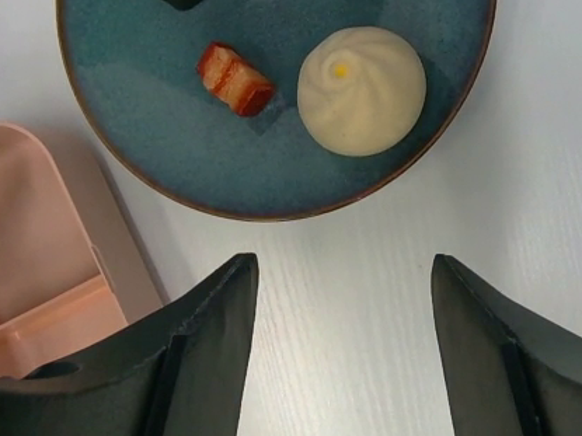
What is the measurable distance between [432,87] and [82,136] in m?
0.197

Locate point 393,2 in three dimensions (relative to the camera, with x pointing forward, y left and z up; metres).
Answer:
(0.255, -0.049, 0.103)

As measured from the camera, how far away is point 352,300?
0.929 ft

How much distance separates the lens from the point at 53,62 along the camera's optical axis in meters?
0.321

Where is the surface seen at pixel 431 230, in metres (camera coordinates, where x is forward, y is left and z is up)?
(0.269, -0.070, -0.006)

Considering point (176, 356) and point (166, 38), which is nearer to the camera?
point (176, 356)

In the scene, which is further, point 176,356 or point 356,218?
point 356,218

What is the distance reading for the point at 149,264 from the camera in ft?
1.029

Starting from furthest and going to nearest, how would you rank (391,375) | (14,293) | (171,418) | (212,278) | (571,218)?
(14,293) → (391,375) → (571,218) → (212,278) → (171,418)

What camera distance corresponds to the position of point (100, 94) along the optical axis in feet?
0.934

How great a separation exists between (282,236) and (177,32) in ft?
0.390

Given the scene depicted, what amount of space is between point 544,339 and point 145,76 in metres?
0.252

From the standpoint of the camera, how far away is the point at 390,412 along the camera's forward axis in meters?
0.282

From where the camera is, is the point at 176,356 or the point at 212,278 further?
the point at 212,278

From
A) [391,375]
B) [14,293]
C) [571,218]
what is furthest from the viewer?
[14,293]

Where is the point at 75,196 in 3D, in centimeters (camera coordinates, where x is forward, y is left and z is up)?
(27.7, 10.4, 1.0)

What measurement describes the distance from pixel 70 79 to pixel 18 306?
0.462ft

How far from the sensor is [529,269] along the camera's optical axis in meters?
0.257

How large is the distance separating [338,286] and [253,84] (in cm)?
11.0

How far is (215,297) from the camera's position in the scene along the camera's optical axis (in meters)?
0.112

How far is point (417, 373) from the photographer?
27.7cm

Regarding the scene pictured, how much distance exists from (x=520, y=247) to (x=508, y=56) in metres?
0.093

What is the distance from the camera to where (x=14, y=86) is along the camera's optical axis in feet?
1.079
